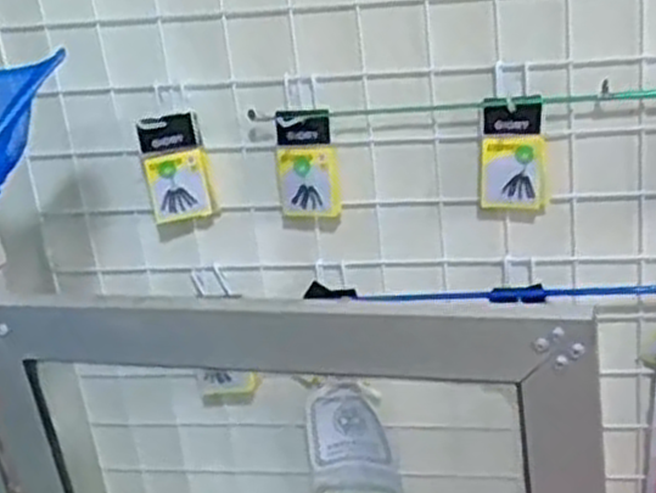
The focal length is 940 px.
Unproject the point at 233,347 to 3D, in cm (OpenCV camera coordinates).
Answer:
(-4.1, 4.4, 41.0)

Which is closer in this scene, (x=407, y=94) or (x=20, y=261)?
(x=407, y=94)

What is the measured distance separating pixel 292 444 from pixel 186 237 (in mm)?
235

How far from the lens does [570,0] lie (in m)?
0.75

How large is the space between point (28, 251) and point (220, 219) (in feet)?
0.62

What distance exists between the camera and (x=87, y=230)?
0.91 meters

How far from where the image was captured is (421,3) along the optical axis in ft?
2.53

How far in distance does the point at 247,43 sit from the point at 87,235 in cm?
24.9

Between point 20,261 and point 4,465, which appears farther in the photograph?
point 20,261

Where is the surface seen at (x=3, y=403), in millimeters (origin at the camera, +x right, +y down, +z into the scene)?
(-155, 75, 463)

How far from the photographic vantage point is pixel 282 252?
88.0 centimetres

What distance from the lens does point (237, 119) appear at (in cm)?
83.2

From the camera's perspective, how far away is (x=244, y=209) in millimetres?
872

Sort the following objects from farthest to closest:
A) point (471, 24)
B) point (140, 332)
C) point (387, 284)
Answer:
point (387, 284), point (471, 24), point (140, 332)

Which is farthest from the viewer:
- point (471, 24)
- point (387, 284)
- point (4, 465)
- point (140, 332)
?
point (387, 284)

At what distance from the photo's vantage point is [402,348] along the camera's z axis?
38.1cm

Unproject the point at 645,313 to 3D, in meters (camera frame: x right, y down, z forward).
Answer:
(0.281, 0.059, 0.816)

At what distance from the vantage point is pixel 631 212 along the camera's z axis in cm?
79.6

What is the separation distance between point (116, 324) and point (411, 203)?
451mm

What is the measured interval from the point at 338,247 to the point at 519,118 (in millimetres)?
207

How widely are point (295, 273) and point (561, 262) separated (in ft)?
0.80

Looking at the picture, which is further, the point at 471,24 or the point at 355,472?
the point at 355,472

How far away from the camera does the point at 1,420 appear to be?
0.47 meters
